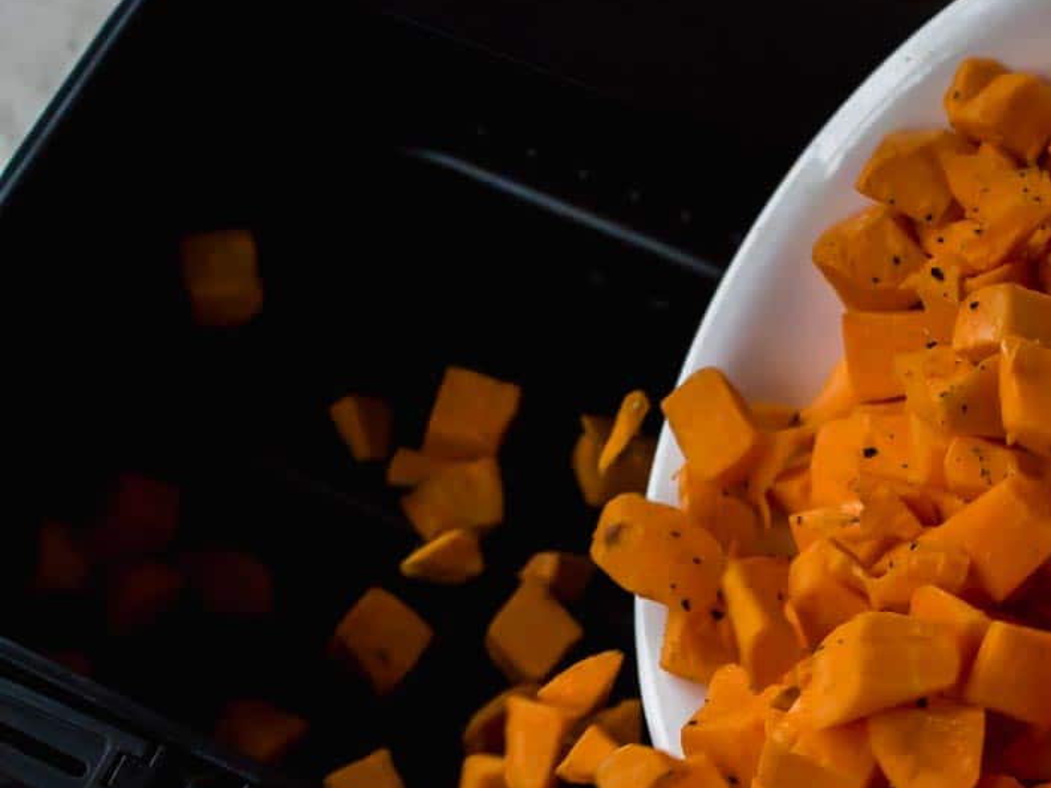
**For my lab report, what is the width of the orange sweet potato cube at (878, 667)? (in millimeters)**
20 millimeters

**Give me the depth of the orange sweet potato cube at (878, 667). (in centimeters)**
57.0 centimeters

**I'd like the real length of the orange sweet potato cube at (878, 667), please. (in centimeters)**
3.5 centimeters

